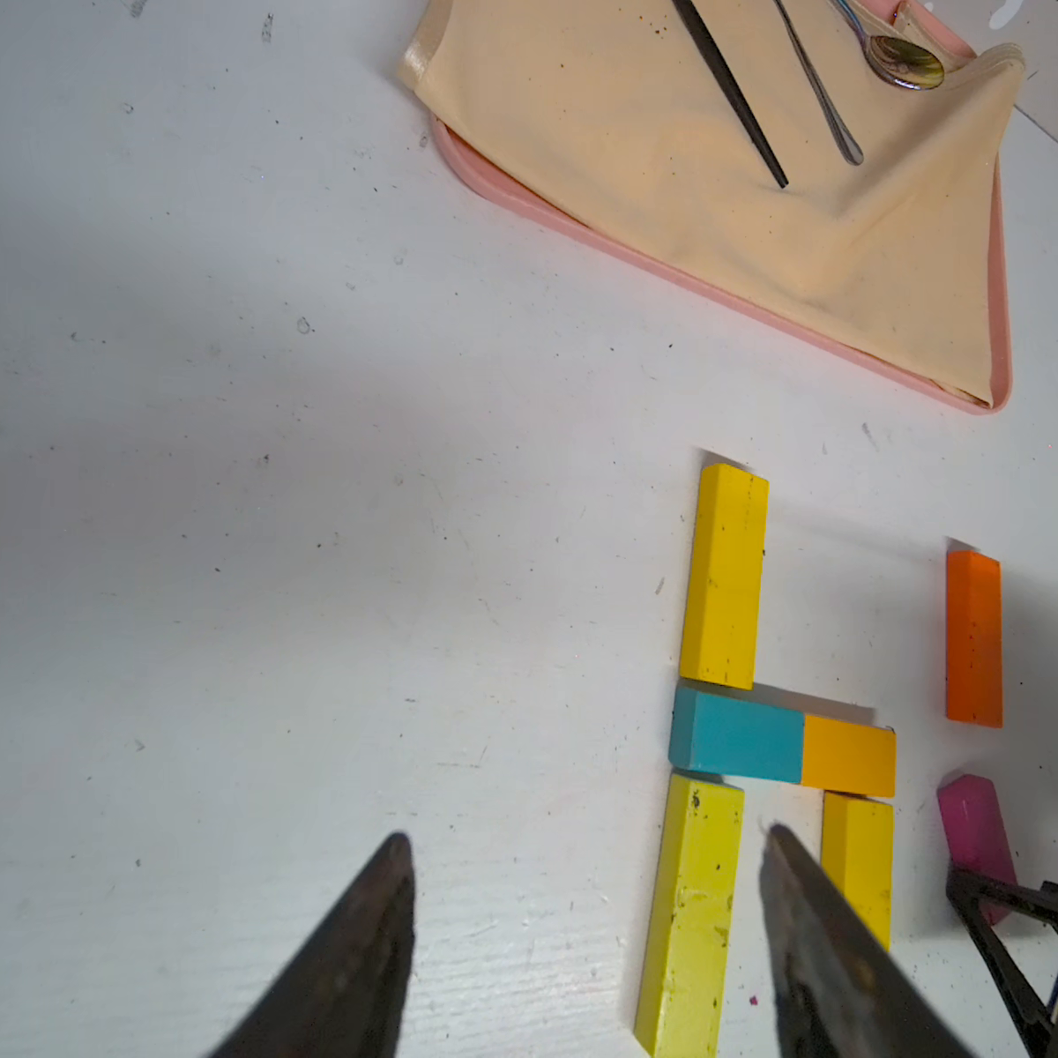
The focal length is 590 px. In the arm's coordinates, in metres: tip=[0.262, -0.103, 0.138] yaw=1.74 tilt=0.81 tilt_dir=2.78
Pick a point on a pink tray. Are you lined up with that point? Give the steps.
Pink tray: pixel (489, 182)
Going straight down, the gripper lands at: (413, 745)
Offset right in the picture ~ 0.018 m
Offset up in the picture ~ 0.204 m
Picture right, in the arm's axes = (cos(yaw), sin(yaw)) = (cos(1.74), sin(1.74)) = (-0.168, 0.986)
Picture up, in the arm's axes = (-sin(yaw), cos(yaw)) = (-0.986, -0.168)
Move = offset right * picture right + offset up * picture up = 0.018 * (-0.168, 0.986) + 0.204 * (-0.986, -0.168) = (-0.204, -0.017) m
Target = tip + move = (0.262, -0.103) + (-0.204, -0.017) = (0.058, -0.120) m
Length of the move = sqrt((-0.204)**2 + (-0.017)**2) = 0.205 m
Lined up (within 0.02 m)? 0.205 >= 0.02, so no
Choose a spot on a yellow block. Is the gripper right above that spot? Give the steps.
Yellow block: pixel (677, 1019)
Going straight down, the gripper lands at: (413, 745)
Offset right in the picture ~ 0.097 m
Offset up in the picture ~ -0.095 m
Picture right, in the arm's axes = (cos(yaw), sin(yaw)) = (cos(1.74), sin(1.74)) = (-0.168, 0.986)
Picture up, in the arm's axes = (-sin(yaw), cos(yaw)) = (-0.986, -0.168)
Move = offset right * picture right + offset up * picture up = 0.097 * (-0.168, 0.986) + (-0.095) * (-0.986, -0.168) = (0.077, 0.112) m
Target = tip + move = (0.262, -0.103) + (0.077, 0.112) = (0.339, 0.009) m
Length of the move = sqrt(0.077**2 + 0.112**2) = 0.136 m
Lined up (within 0.02 m)? 0.136 >= 0.02, so no
